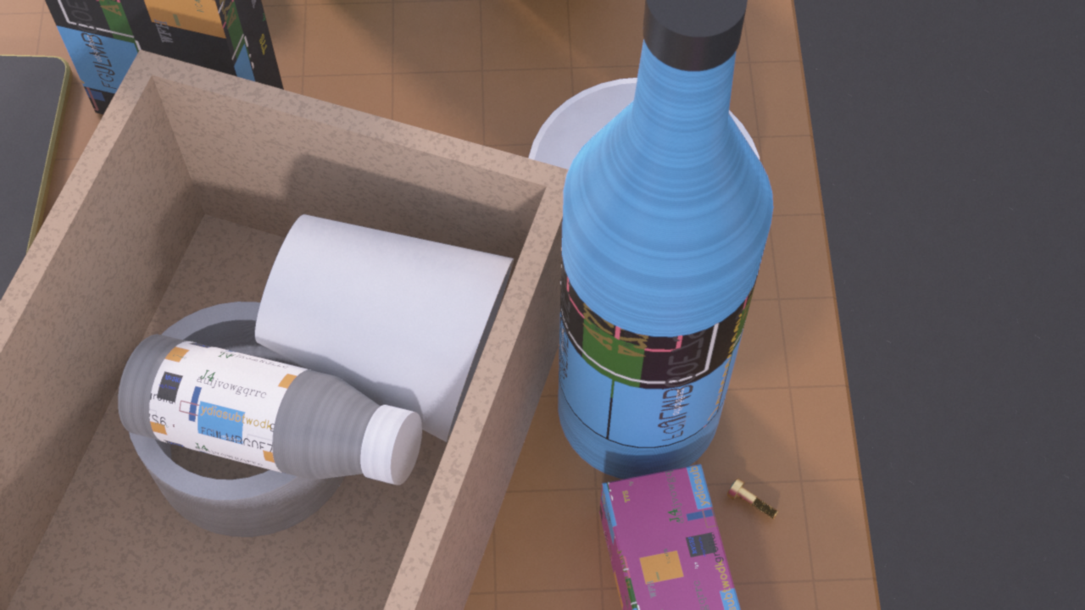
How far are the bolt seen at x=750, y=498 and the spot at x=281, y=19 from each other?
(a) 0.36m
(b) 0.18m
Answer:
a
Is it more than 0.37m from the camera to the bottle seen at x=264, y=413?
(a) No
(b) Yes
Answer:
b
Estimate the distance from the camera to the bolt seen at x=750, y=498.
(a) 1.97m
(b) 0.69m
(c) 3.31m
(d) 1.17m
Answer:
b
Which one's nearer, the cup seen at x=384, y=313 or the spot at x=281, y=19?
(a) the spot at x=281, y=19
(b) the cup seen at x=384, y=313
Answer:
b
Between the cup seen at x=384, y=313 and the spot at x=436, y=224, how far is it?
(a) 0.09m
(b) 0.05m
(c) 0.16m
(d) 0.27m
Answer:
a
